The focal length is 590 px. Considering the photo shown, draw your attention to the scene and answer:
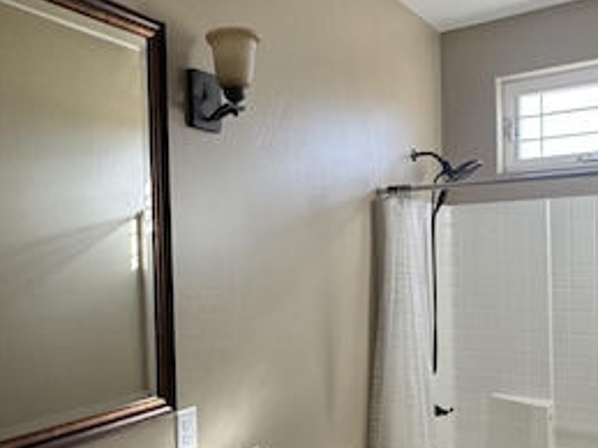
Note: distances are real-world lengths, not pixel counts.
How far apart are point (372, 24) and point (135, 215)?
1.50m

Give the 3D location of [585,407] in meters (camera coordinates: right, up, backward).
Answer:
(1.30, -0.84, -2.60)

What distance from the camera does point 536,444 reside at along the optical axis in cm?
266

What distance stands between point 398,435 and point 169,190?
4.47 ft

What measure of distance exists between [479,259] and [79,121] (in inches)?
85.9

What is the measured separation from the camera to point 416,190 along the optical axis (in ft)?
7.58

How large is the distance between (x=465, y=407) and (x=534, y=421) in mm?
334

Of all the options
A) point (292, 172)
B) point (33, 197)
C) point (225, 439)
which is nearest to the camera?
point (33, 197)

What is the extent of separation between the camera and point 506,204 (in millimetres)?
2847

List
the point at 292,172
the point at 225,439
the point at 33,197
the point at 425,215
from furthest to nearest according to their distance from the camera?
the point at 425,215
the point at 292,172
the point at 225,439
the point at 33,197

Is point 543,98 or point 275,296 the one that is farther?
point 543,98

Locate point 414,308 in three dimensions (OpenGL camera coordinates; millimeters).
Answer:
(449, -338, -2258)

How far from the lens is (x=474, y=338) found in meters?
2.89

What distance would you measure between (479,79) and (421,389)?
1570 millimetres

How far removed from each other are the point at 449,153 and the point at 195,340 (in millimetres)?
1962

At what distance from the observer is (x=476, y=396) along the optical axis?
9.38ft

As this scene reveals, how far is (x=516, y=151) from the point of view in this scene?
9.54 feet

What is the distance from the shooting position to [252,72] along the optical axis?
5.25 ft

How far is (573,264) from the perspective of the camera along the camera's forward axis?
8.73 ft

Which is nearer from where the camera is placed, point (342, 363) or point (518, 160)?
point (342, 363)

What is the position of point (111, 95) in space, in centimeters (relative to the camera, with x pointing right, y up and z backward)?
(-41, 27, -132)

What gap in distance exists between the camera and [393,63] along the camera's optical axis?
2594 millimetres

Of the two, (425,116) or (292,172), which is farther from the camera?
(425,116)
